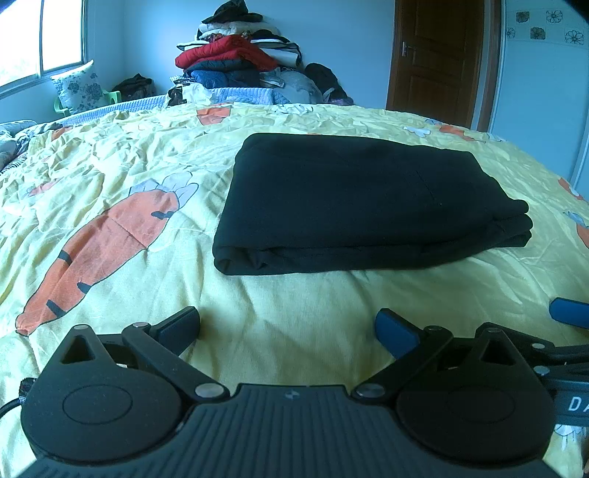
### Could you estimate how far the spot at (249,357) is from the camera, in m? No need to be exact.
Close to 0.13 metres.

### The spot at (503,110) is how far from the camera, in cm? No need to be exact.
Its depth is about 98 centimetres.

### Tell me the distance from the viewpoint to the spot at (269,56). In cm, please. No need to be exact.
It's 165 centimetres away.

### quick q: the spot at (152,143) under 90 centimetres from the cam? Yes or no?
Yes.

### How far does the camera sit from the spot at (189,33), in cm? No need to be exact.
The camera is 183 centimetres from the spot at (189,33).

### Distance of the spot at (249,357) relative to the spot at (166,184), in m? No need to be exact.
Straight line: 0.22 metres.

